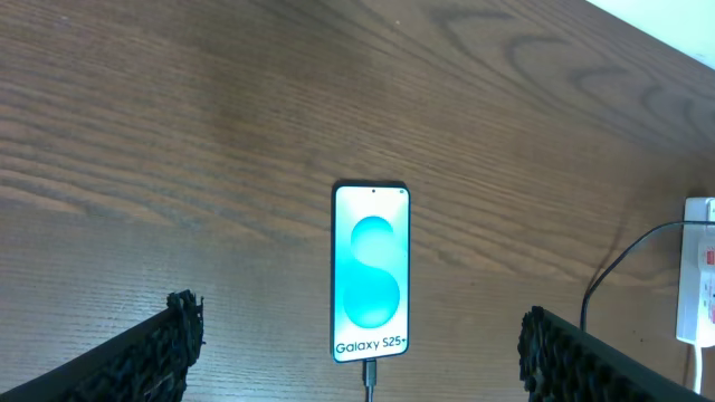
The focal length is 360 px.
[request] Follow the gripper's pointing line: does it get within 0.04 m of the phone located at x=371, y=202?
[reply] nope
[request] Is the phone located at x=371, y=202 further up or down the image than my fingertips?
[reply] up
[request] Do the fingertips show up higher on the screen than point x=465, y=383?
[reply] yep
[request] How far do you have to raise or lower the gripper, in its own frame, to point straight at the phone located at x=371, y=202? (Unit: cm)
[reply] down by 7.5 cm
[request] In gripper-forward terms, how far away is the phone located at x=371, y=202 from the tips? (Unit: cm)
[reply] about 22.7 cm
